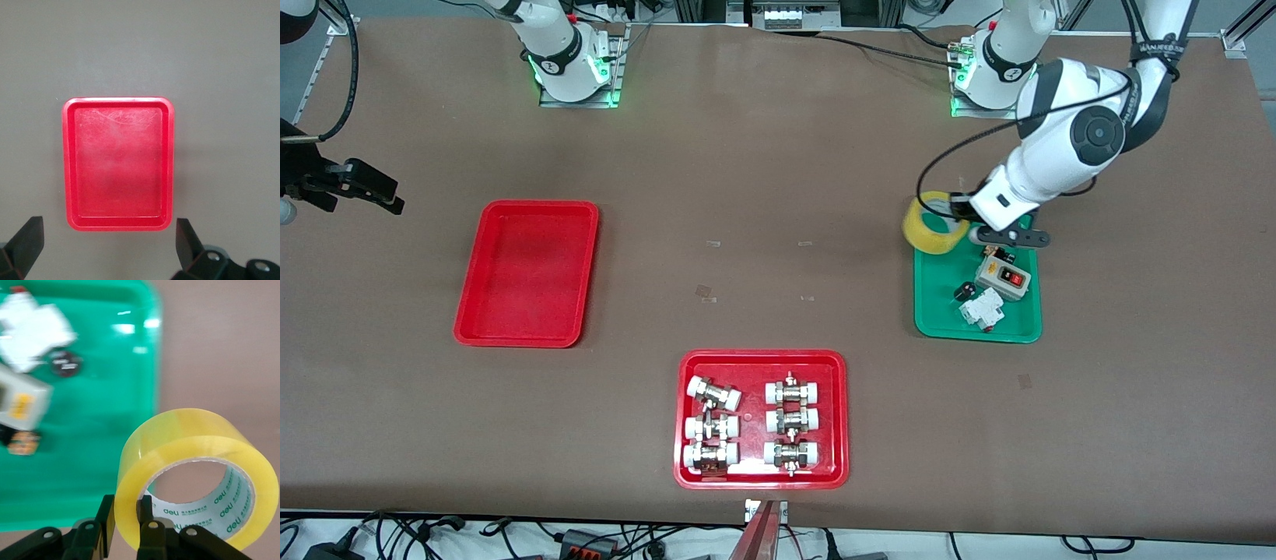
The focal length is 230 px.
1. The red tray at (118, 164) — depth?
roughly 57.5 cm
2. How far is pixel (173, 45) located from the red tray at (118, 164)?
roughly 32.1 cm
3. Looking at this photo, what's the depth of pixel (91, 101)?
roughly 52.9 cm
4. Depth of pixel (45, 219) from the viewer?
roughly 58.3 cm
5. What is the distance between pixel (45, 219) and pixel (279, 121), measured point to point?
roughly 65.4 cm
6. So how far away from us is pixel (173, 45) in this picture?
roughly 54.6 cm
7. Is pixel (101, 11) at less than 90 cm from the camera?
yes
